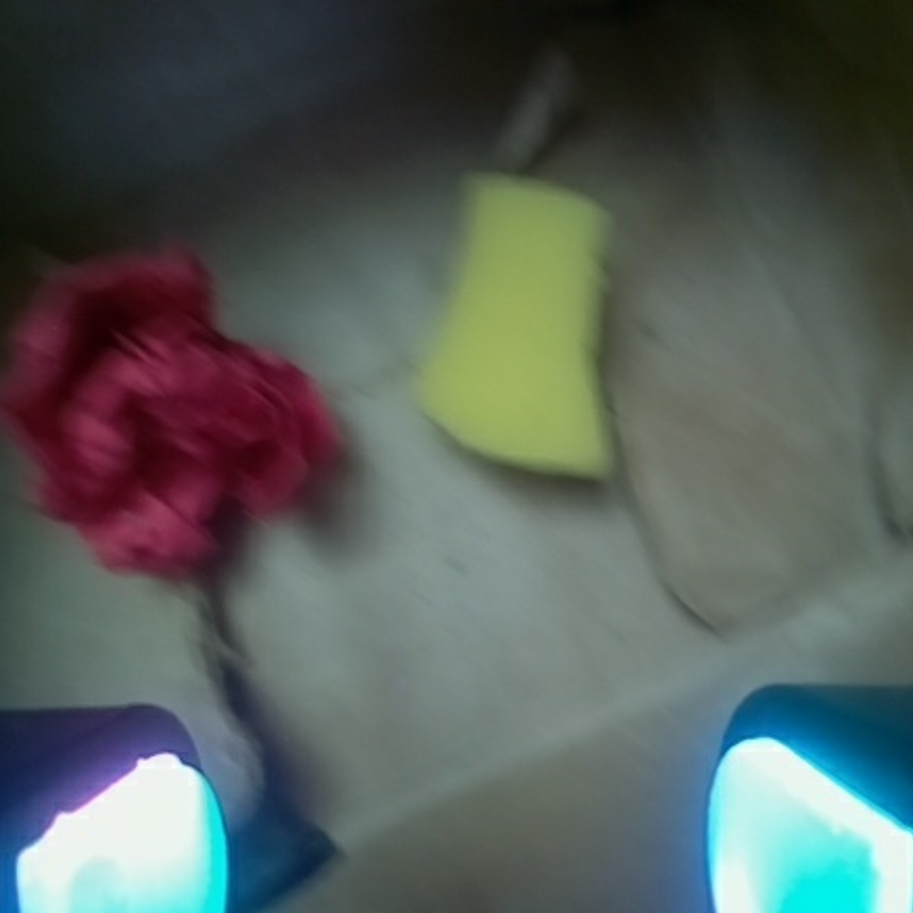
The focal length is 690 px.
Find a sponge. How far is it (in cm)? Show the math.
Location: (506, 381)
Edge pixels: (513, 178), (513, 464)
Apparent span = 464 - 178 = 286 px
True span ≈ 5.6 cm
Distance = focal length × true span / apparent span = 690 × 5.6 / 286 = 13.5 cm
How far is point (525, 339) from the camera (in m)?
0.14
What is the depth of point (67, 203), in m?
0.17
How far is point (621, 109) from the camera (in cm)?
16.6
